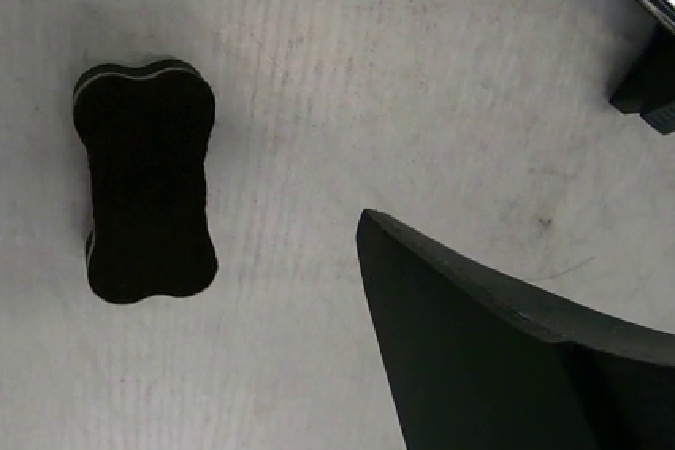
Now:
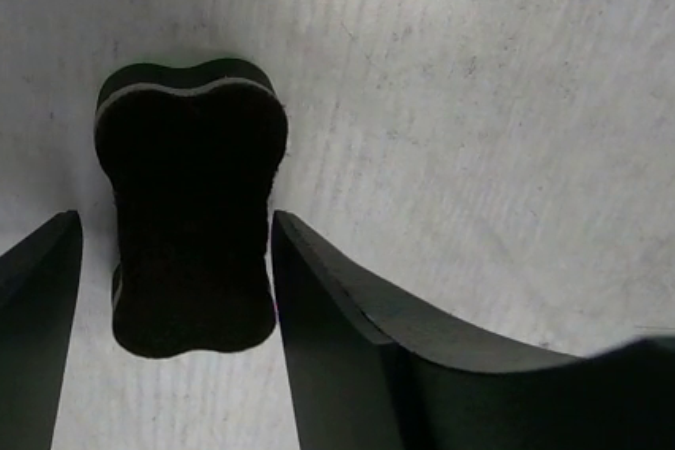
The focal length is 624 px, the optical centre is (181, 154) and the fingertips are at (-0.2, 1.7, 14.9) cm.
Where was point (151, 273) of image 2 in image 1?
[118, 224]
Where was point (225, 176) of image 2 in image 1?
[172, 141]
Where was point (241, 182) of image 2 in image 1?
[184, 149]
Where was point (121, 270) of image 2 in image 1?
[94, 225]
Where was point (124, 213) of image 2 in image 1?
[96, 175]
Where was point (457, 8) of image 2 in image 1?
[333, 22]
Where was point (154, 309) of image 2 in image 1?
[121, 257]
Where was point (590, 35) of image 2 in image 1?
[430, 41]
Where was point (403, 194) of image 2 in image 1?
[310, 167]
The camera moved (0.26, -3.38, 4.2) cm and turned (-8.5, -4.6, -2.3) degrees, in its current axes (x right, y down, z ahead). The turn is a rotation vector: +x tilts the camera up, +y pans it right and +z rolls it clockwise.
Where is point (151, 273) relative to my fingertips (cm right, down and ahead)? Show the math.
Match in image 1: (118, 224)
Lens distortion: small
Without the rotation = (118, 224) rotated by (8.5, 4.6, 2.3) degrees = (168, 129)
Parallax in y = 129 − 273 = -144 px
Pixels from centre = 129 − 154 = -25 px
Depth = (focal length × move down − pixels from centre × move ahead) ÷ parallax = (624 × (-3.38) − (-25) × 4.2) ÷ (-144) = (-2109.12 − (-105)) ÷ (-144) = -2004.12 ÷ (-144) = 13.9 cm
Right of the camera = (x − centre x) × depth ÷ focal length = (151 − 181) × 13.9 ÷ 624 = -0.7 cm
Down from the camera = (y − centre y) × depth ÷ focal length = (273 − 154) × 13.9 ÷ 624 = 2.7 cm
From the fingertips = (right, down, depth) − fingertips = (-0.7, 2.7, 13.9) − (-0.2, 1.7, 14.9) = (-0.5, 1.0, -1.0) cm
Is that point where the fingertips would close? yes
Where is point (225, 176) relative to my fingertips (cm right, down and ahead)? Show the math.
Match in image 1: (172, 141)
Lens distortion: small
Without the rotation = (172, 141) rotated by (8.5, 4.6, 2.3) degrees = (225, 48)
Parallax in y = 48 − 176 = -128 px
Pixels from centre = 48 − 154 = -106 px
Depth = (focal length × move down − pixels from centre × move ahead) ÷ parallax = (624 × (-3.38) − (-106) × 4.2) ÷ (-128) = (-2109.12 − (-445.2)) ÷ (-128) = -1663.92 ÷ (-128) = 13.0 cm
Right of the camera = (x − centre x) × depth ÷ focal length = (225 − 181) × 13.0 ÷ 624 = 0.9 cm
Down from the camera = (y − centre y) × depth ÷ focal length = (176 − 154) × 13.0 ÷ 624 = 0.5 cm
From the fingertips = (right, down, depth) − fingertips = (0.9, 0.5, 13.0) − (-0.2, 1.7, 14.9) = (1.1, -1.2, -1.9) cm
Is that point where the fingertips would close? no
